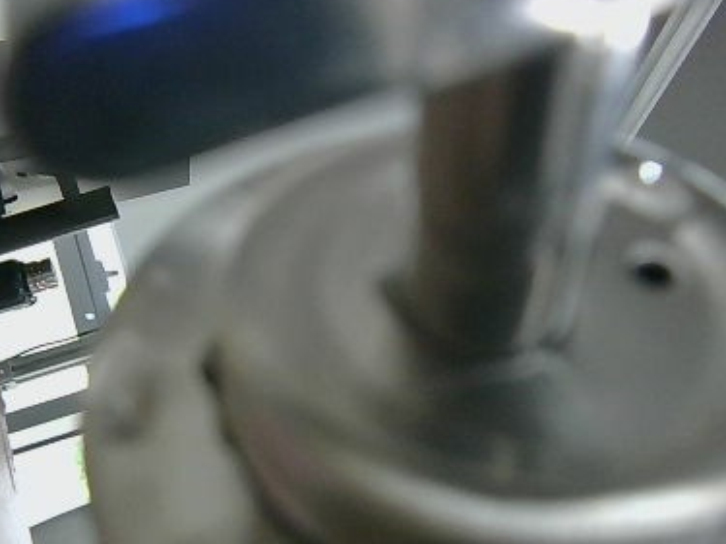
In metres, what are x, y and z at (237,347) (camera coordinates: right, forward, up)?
(-0.019, 0.134, -0.011)

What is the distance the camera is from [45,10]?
70mm

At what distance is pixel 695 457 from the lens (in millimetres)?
125

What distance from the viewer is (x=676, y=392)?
134 millimetres

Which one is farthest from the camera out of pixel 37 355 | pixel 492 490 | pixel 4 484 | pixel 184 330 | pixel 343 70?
pixel 37 355

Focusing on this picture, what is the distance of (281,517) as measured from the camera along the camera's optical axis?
120 mm

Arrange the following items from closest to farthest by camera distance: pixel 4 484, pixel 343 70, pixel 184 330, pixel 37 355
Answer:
pixel 343 70 → pixel 184 330 → pixel 4 484 → pixel 37 355

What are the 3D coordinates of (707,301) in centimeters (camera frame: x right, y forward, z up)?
(5.4, 14.6, -0.5)

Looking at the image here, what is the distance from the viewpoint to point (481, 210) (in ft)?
0.38

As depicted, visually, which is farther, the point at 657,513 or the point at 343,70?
the point at 657,513

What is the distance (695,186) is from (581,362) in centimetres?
4.6

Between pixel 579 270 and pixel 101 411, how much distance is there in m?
0.07

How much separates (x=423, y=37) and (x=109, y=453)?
0.07 metres

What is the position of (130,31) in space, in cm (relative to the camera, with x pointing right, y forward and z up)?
(-1.9, 7.2, 1.9)

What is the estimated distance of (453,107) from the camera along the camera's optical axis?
10.7 cm

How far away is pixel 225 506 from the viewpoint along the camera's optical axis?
121mm

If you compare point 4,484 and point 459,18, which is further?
point 4,484

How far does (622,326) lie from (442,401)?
0.109 ft

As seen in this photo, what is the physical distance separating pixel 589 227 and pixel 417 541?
0.157 ft

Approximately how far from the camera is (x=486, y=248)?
0.396 feet

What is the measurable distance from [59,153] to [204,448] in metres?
0.06

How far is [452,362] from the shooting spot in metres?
0.13

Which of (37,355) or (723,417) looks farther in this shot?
(37,355)
